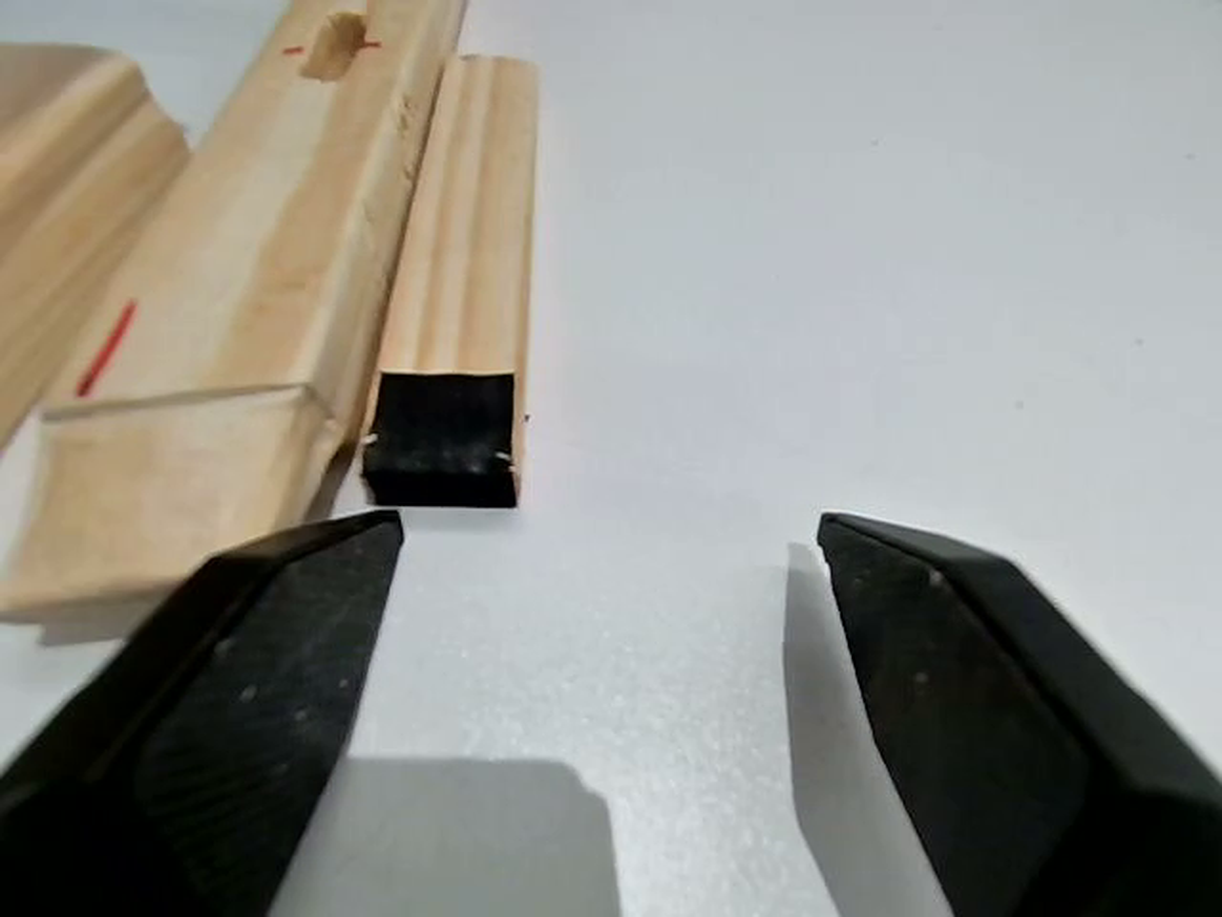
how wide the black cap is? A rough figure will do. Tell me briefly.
1 inch
